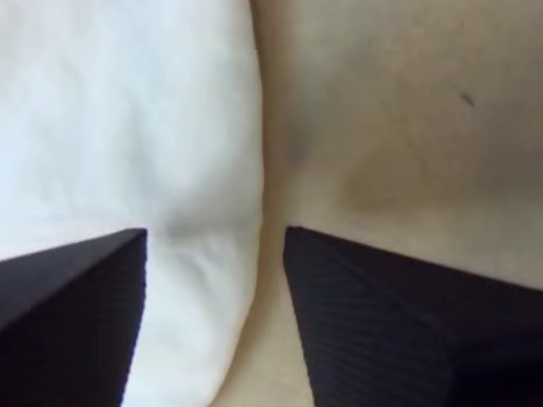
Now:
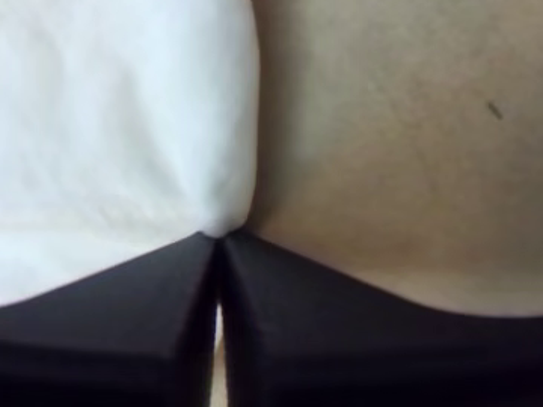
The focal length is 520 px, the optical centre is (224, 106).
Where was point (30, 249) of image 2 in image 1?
hidden
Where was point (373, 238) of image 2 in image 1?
[377, 216]
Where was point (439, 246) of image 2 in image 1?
[434, 217]
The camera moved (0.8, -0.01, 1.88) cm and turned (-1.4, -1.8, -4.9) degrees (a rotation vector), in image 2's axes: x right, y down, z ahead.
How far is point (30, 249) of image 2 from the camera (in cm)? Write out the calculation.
Same point in image 1: hidden, so can't triangulate
Estimated depth ≈ 12.9 cm
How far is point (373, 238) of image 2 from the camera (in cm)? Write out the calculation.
Same point in image 1: (377, 216)
Lens distortion: too large to triangulate
Estimated depth ≈ 10.1 cm
